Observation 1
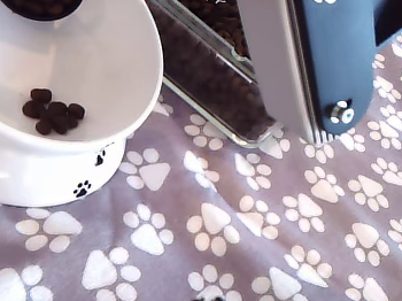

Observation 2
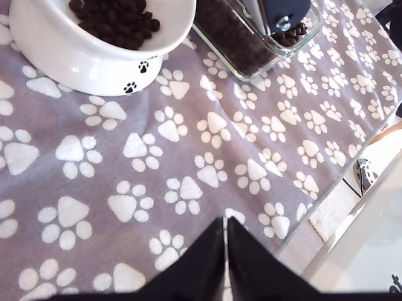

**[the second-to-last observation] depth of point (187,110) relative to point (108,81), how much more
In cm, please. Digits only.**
7.4

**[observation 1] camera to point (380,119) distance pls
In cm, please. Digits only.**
47.6

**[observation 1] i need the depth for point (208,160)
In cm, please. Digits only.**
35.1

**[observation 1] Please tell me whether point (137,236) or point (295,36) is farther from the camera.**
point (137,236)

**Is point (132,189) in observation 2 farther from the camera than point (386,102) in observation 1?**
no

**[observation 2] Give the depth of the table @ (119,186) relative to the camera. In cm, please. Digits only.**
24.0

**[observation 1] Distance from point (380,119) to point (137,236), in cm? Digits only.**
28.2

